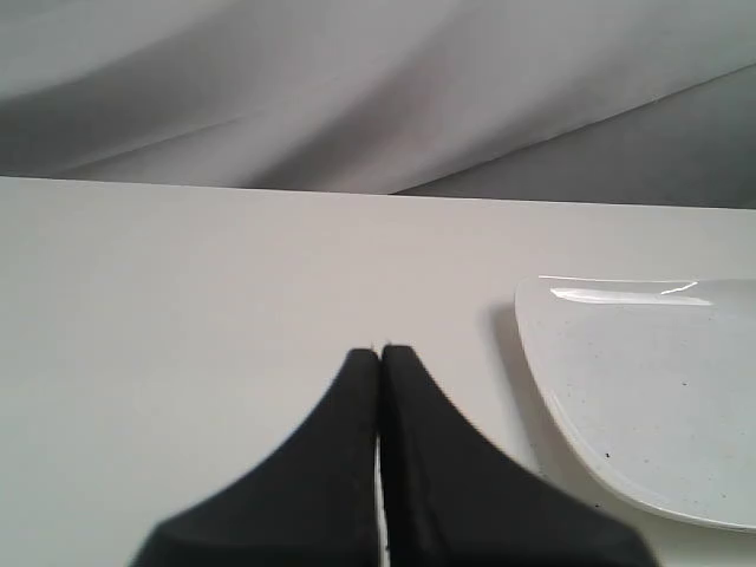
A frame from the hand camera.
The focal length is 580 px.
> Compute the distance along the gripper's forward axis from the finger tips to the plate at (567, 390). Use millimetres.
Around 233 millimetres to go.
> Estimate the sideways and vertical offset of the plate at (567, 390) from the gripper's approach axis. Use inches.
Move 5.0 inches to the right and 5.8 inches down.
